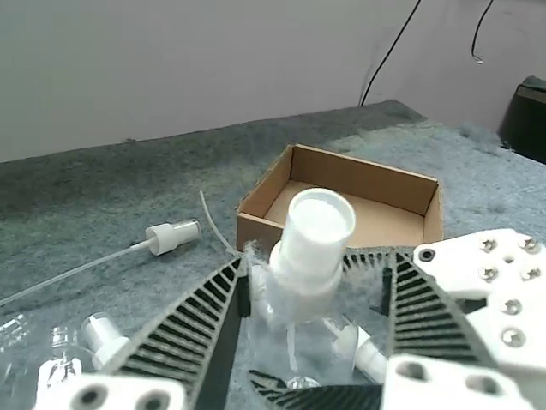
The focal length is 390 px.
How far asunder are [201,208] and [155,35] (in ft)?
0.718

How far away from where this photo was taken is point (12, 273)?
277 millimetres

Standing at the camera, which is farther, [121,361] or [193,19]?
[193,19]

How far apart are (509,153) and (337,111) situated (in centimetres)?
25.3

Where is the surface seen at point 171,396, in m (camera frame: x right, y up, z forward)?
(-0.017, -0.033, 0.066)

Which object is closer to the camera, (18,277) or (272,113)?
(18,277)

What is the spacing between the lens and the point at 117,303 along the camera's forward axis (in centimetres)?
26.4

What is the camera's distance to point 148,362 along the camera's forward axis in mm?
77

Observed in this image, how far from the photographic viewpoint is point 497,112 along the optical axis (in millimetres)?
1028

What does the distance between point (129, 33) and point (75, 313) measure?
1.009 feet

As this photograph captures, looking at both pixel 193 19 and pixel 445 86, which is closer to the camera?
pixel 193 19

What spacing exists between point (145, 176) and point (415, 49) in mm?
561

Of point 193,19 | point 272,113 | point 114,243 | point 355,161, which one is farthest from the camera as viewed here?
point 272,113

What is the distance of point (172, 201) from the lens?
1.212ft

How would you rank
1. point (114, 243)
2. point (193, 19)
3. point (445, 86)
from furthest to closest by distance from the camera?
1. point (445, 86)
2. point (193, 19)
3. point (114, 243)

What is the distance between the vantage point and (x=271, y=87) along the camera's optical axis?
57.2cm

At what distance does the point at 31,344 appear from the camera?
232 millimetres

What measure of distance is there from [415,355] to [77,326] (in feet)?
0.743

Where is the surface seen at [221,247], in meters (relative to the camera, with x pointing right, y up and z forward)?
(-0.043, -0.035, 0.320)

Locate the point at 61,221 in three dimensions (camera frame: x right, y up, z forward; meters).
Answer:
(-0.179, -0.014, 0.329)

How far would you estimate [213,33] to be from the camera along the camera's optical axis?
0.477 metres

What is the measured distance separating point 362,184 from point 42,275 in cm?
30.3

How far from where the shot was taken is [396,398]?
0.073 meters
